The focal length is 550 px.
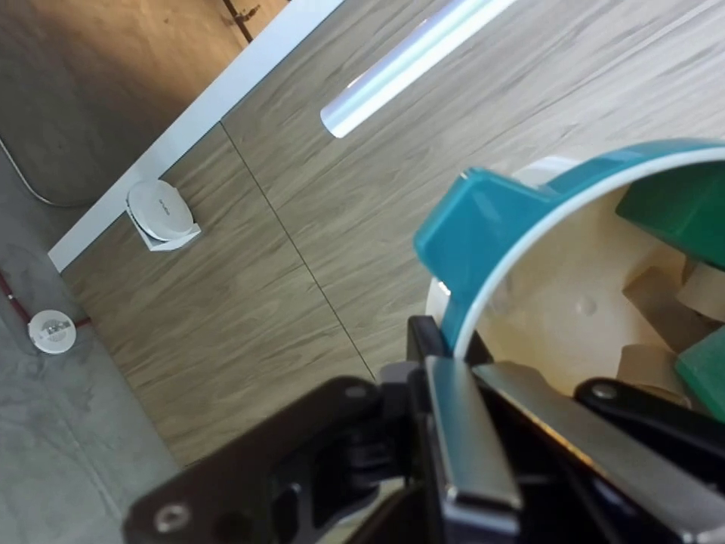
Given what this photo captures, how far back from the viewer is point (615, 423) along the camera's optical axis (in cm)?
11.3

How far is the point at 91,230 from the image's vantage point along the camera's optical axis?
227.4 centimetres

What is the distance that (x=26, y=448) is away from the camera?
204.0 centimetres

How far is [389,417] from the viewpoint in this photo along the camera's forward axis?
0.119 meters

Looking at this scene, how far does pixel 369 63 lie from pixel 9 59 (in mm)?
2394

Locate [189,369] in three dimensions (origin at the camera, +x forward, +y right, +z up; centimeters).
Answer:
(221.5, -69.9, -39.6)

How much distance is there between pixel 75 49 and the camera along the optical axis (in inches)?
128.20

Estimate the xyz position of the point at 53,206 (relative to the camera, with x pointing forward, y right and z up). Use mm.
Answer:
(2648, -1508, 319)

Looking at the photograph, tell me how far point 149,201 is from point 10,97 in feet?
5.206

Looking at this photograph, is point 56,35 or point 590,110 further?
point 56,35

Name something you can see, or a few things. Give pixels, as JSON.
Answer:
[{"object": "round teal-and-white bowl", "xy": [555, 309]}]

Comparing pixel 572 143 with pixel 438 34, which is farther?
pixel 572 143

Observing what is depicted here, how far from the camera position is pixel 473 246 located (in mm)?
133

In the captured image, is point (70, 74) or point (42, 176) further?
point (70, 74)

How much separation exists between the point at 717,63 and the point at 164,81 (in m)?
3.338

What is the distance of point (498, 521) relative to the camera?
71mm

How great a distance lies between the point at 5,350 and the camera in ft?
7.093

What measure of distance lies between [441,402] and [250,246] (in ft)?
6.076
